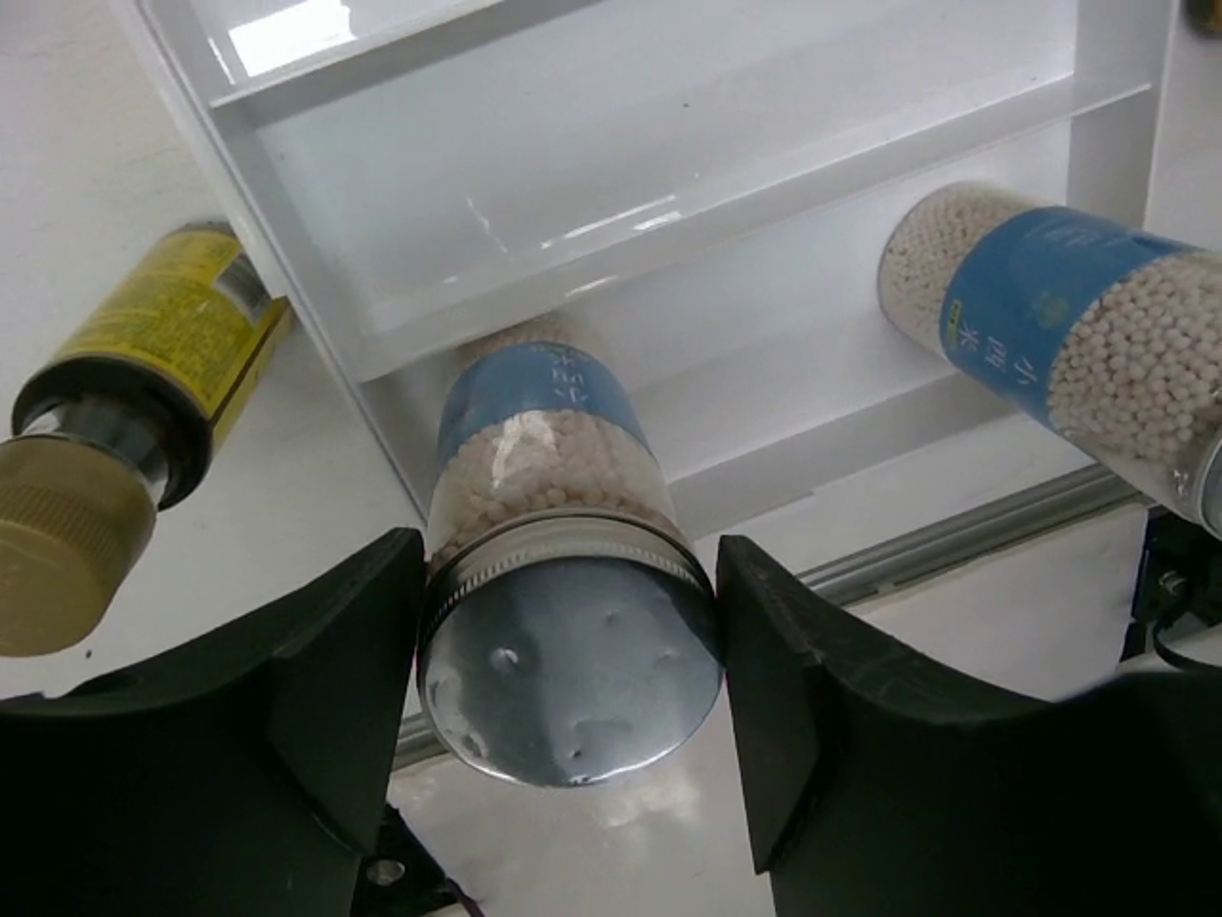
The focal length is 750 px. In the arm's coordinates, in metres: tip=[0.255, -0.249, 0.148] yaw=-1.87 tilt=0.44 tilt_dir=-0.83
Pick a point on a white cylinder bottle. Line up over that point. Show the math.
White cylinder bottle: pixel (554, 449)
Going straight down, the gripper lands at: (569, 549)
Gap right in the picture ≈ 0.000 m
Gap up in the picture ≈ 0.014 m
Picture right, in the arm's axes = (cos(yaw), sin(yaw)) = (cos(-1.87), sin(-1.87)) = (-0.295, -0.956)
Picture up, in the arm's axes = (-sin(yaw), cos(yaw)) = (0.956, -0.295)
Move = gap right × picture right + gap up × picture up = 0.000 × (-0.295, -0.956) + 0.014 × (0.956, -0.295) = (0.013, -0.004) m
Goal = tip + move = (0.255, -0.249) + (0.013, -0.004) = (0.268, -0.253) m
Length of the move = √(0.013² + (-0.004)²) = 0.014 m
Lined up already (within 0.02 m)? 0.014 < 0.02, so yes
